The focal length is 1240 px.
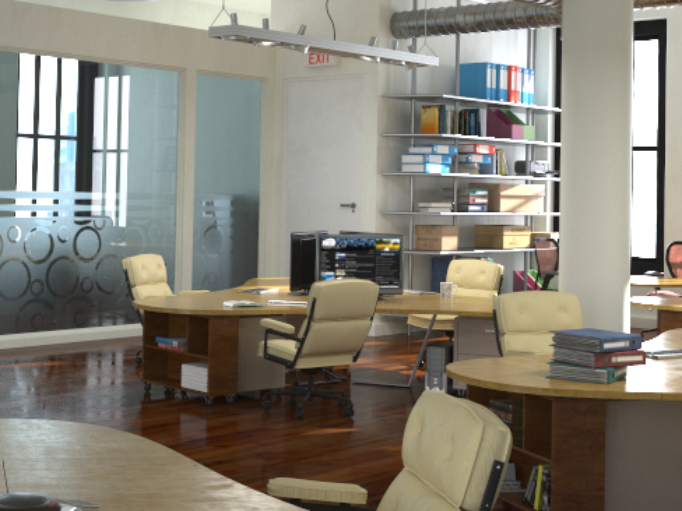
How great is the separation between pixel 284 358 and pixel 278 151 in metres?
6.42

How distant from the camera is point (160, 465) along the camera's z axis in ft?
13.6

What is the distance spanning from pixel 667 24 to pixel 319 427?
9.47 meters

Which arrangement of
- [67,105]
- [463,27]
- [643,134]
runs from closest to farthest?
[67,105], [463,27], [643,134]

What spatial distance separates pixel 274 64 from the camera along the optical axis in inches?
602

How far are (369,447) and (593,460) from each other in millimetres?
2183

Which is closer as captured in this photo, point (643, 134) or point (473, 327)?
point (473, 327)

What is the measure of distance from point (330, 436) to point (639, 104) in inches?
599

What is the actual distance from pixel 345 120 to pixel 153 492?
1121 cm

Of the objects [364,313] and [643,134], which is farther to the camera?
[643,134]

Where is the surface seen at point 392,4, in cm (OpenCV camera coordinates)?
(59, -294, 1456)

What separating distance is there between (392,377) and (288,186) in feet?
14.6

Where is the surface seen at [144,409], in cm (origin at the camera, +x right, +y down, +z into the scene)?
(-146, 115, 922)

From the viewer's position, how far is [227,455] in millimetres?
7807

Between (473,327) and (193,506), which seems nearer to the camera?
(193,506)

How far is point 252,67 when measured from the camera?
49.0 ft

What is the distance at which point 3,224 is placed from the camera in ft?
39.8

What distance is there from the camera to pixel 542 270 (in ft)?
50.1

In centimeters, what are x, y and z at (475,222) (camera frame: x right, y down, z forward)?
(168, -43, 1625)

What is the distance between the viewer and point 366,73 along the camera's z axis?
47.6 ft

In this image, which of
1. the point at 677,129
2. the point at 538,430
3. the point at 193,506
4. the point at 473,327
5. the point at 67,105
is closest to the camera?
the point at 193,506

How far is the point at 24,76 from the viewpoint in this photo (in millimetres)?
12237

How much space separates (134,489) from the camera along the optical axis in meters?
3.80
